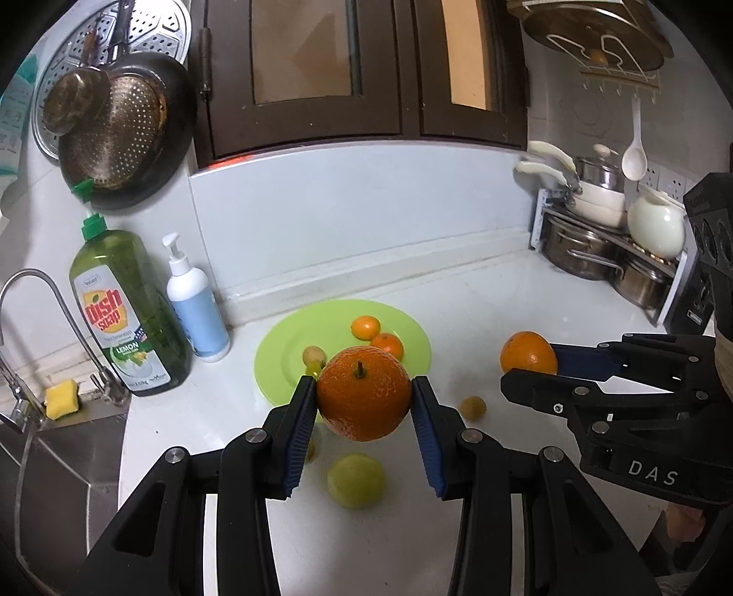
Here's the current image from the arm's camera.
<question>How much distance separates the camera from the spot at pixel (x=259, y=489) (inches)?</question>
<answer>2.4</answer>
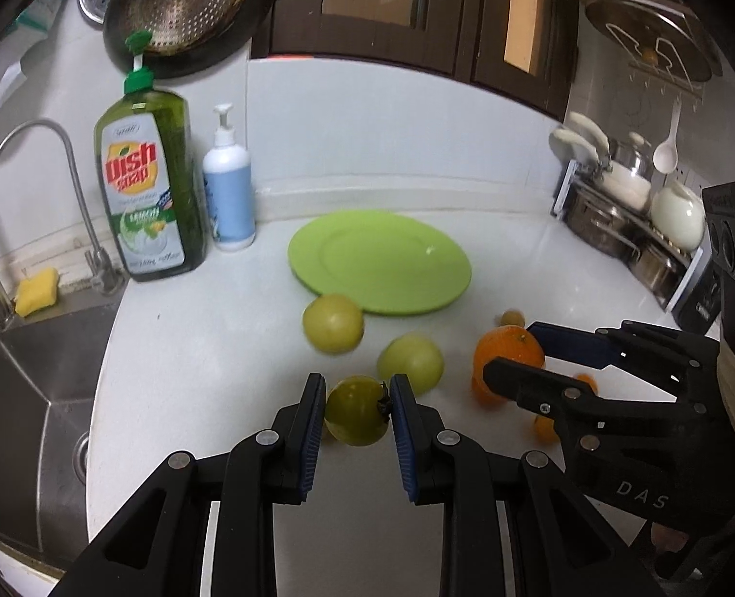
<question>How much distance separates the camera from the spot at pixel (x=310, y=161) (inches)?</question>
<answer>16.0</answer>
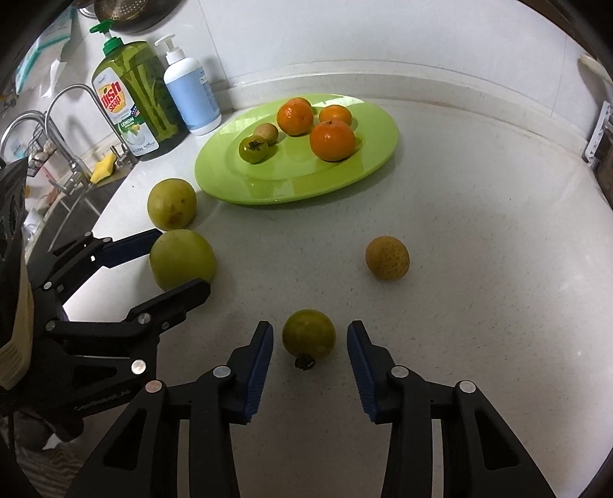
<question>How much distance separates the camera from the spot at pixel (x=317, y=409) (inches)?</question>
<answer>4.5</answer>
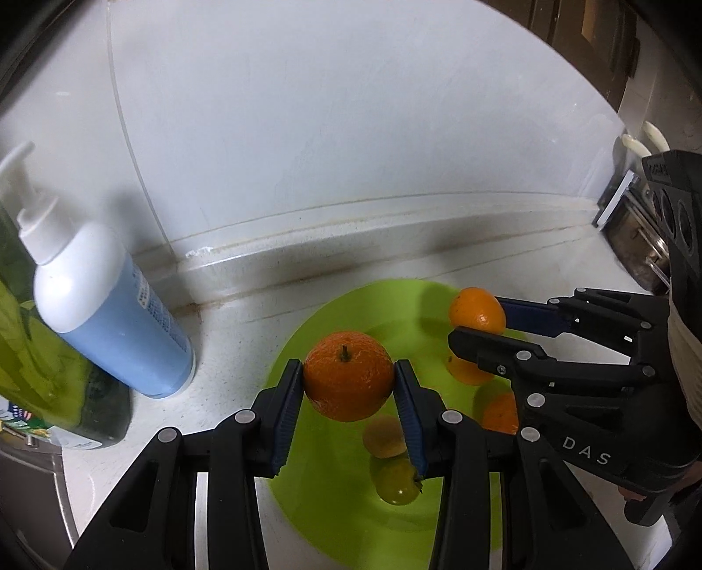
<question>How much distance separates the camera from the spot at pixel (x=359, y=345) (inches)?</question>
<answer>4.3</answer>
